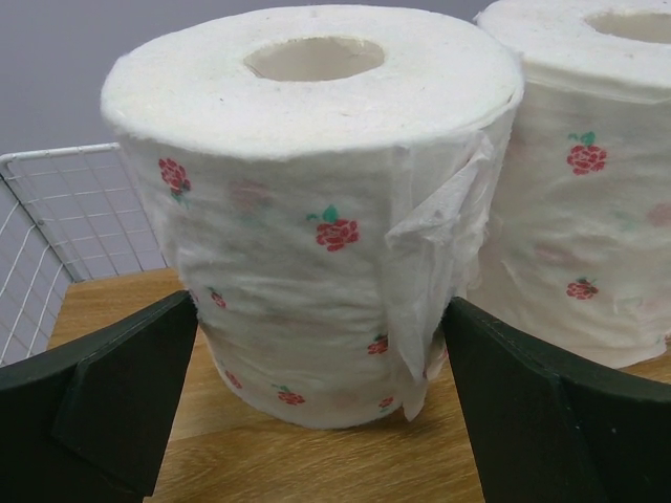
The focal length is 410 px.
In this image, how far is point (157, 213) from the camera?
99mm

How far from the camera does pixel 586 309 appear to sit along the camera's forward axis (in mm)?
140

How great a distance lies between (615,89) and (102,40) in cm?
46.0

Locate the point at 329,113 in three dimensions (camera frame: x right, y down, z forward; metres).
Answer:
(-0.002, -0.029, 0.084)

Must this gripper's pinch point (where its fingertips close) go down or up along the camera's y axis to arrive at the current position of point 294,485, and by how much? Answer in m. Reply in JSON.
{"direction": "down", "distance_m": 0.059}

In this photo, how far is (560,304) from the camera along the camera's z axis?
5.60 inches

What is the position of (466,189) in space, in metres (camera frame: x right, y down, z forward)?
(0.028, -0.015, 0.089)

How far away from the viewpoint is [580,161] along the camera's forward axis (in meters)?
0.111

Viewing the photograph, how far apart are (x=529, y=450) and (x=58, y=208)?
0.210 metres

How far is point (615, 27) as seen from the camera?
0.464 ft

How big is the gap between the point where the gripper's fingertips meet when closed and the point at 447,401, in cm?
6.2

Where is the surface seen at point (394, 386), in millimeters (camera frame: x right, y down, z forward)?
(19, 43, 135)

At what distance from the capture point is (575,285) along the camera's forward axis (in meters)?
0.135

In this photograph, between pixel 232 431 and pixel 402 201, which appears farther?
pixel 232 431

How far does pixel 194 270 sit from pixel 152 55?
5.9cm

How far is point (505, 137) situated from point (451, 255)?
0.031 metres

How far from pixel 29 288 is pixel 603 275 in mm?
228

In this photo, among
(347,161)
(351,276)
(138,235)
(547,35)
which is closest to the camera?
(347,161)

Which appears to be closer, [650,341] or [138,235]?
[650,341]

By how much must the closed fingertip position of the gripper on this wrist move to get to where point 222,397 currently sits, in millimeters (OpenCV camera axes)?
(-39, 37, 13)

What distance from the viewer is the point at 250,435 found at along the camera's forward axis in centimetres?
15.1

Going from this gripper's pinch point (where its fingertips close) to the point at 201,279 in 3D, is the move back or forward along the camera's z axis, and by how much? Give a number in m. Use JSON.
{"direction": "back", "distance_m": 0.042}

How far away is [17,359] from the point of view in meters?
0.165

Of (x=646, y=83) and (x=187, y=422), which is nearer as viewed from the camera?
(x=646, y=83)

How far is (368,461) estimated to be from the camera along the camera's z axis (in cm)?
14.3

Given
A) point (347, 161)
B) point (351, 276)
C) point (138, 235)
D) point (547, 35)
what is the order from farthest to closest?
point (138, 235) > point (547, 35) > point (351, 276) > point (347, 161)

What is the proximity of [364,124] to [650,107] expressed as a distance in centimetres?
7.2
